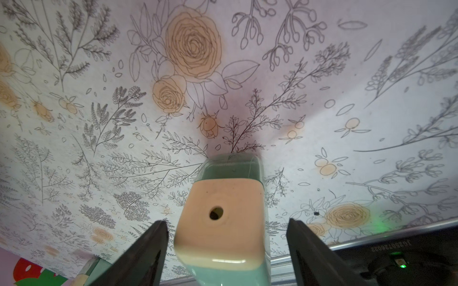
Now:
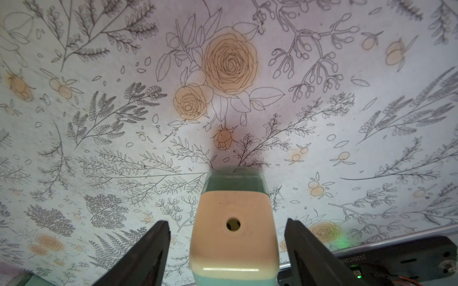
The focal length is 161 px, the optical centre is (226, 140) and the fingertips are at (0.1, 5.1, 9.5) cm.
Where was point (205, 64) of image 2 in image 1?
[169, 53]
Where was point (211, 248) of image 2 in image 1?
[194, 239]
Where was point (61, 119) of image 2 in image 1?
[77, 132]
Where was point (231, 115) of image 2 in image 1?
[210, 100]
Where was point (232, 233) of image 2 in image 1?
[213, 222]
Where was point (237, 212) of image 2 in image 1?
[222, 201]
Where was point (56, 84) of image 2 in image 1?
[64, 103]
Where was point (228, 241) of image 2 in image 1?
[208, 231]
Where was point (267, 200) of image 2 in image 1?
[256, 186]
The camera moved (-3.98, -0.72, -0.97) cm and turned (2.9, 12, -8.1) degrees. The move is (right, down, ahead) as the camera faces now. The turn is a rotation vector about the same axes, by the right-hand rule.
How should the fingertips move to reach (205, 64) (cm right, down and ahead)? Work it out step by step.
Match in image 1: (169, 53)
Lens distortion: small
With the camera's turn undone = (169, 53) rotated by (-2.9, -12, 8.1) degrees = (144, 46)
Shift in x = 144 - 205 = -61 px
Pixels from centre = 144 - 226 = -82 px
Depth = (focal length × move right - pixels from centre × move ahead) / shift = (161 × (-3.98) - (-82) × (-0.97)) / (-61) = (-640.78 - 79.54) / (-61) = -720.32 / (-61) = 11.8 cm
Right of the camera ≈ -1.5 cm
Down from the camera ≈ -5.2 cm
From the fingertips = (right, down, depth) - fingertips = (-1.5, -5.2, 11.8) - (0.1, 5.1, 9.5) = (-1.6, -10.3, 2.3) cm
Would the fingertips close on that exact spot? no
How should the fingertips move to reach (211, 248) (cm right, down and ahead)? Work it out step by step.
Match in image 1: (194, 239)
Lens distortion: small
With the camera's turn undone = (194, 239) rotated by (-2.9, -12, 8.1) degrees = (139, 250)
Shift in x = 139 - 211 = -72 px
Pixels from centre = 139 - 226 = -87 px
Depth = (focal length × move right - pixels from centre × move ahead) / shift = (161 × (-3.98) - (-87) × (-0.97)) / (-72) = (-640.78 - 84.39) / (-72) = -725.17 / (-72) = 10.1 cm
Right of the camera ≈ -0.9 cm
Down from the camera ≈ 6.4 cm
From the fingertips = (right, down, depth) - fingertips = (-0.9, 6.4, 10.1) - (0.1, 5.1, 9.5) = (-1.0, 1.3, 0.6) cm
Would the fingertips close on that exact spot? maybe
